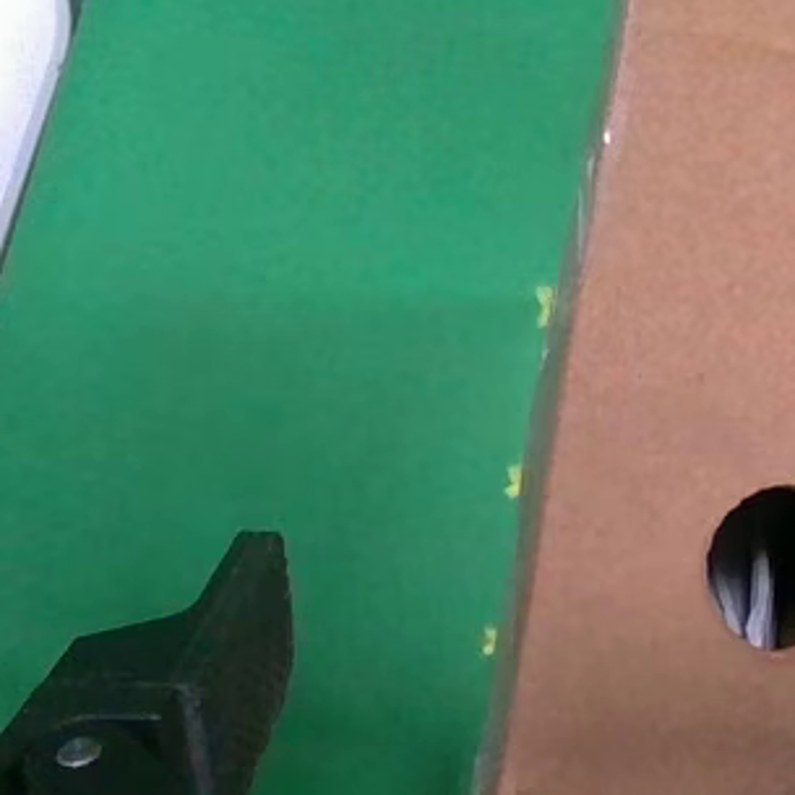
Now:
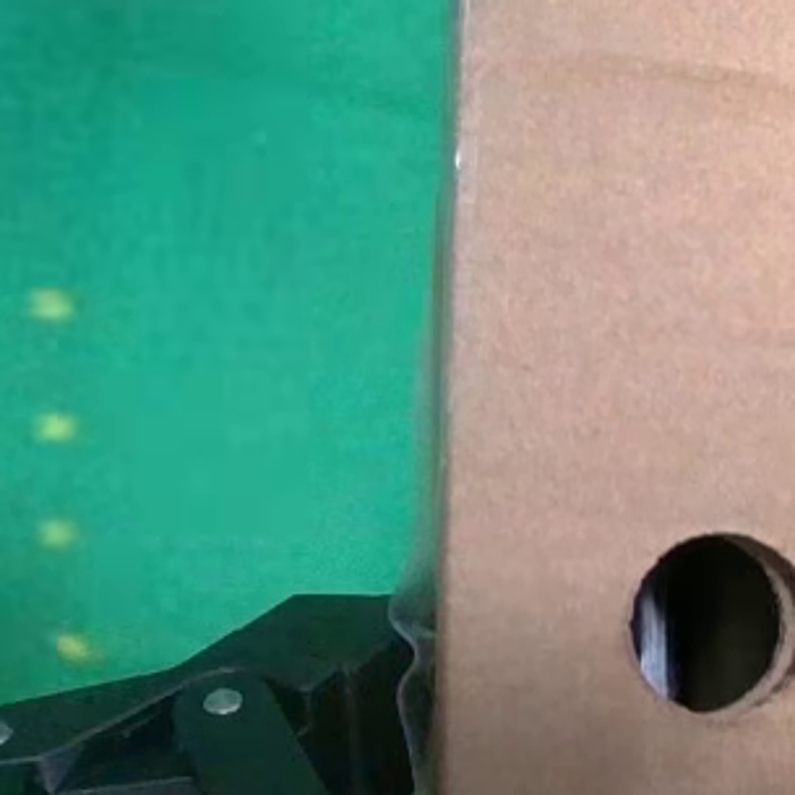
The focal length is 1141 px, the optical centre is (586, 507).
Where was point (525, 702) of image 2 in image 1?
moved
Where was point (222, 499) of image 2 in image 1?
out of view
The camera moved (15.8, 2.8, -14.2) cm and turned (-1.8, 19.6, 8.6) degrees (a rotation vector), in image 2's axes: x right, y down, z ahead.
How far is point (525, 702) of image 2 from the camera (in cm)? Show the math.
In image 1: it moved, so can't triangulate
Depth by eye: about 12.0 cm
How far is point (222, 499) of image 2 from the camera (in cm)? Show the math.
In image 1: out of view, so can't triangulate
Depth by eye: about 54.6 cm
